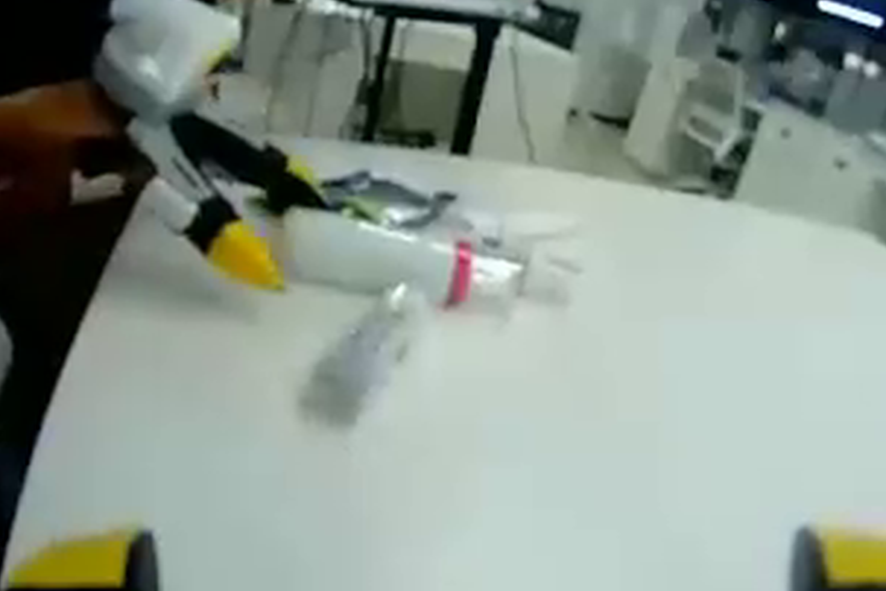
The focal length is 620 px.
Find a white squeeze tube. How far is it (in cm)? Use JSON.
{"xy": [343, 253], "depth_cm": 39.9}
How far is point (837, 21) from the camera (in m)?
4.801
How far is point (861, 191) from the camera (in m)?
2.323
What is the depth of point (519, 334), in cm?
41.3
